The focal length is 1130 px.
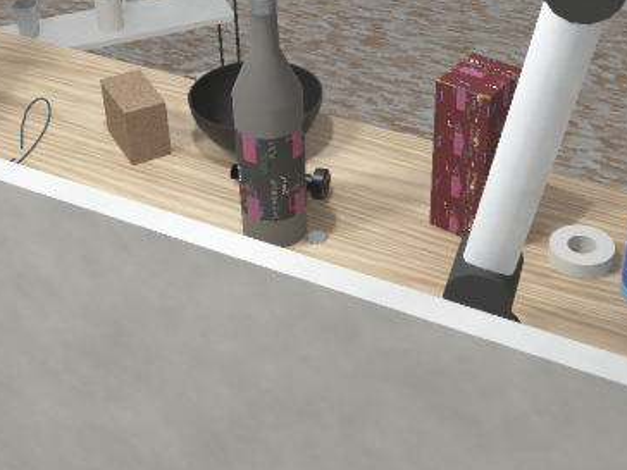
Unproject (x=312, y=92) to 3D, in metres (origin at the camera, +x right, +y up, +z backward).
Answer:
(-0.001, 0.185, -1.462)

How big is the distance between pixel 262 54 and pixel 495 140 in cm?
26.7

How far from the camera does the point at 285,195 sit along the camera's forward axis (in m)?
1.248

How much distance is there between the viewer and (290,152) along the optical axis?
1218 millimetres

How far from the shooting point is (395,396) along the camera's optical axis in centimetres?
68.9

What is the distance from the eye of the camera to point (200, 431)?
0.812m

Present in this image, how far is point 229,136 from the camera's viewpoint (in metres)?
1.373

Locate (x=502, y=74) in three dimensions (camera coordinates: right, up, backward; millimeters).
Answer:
(200, 170, -1204)

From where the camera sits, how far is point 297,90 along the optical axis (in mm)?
1191

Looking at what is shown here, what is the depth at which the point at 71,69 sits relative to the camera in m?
1.627

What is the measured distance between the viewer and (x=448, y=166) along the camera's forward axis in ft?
4.111
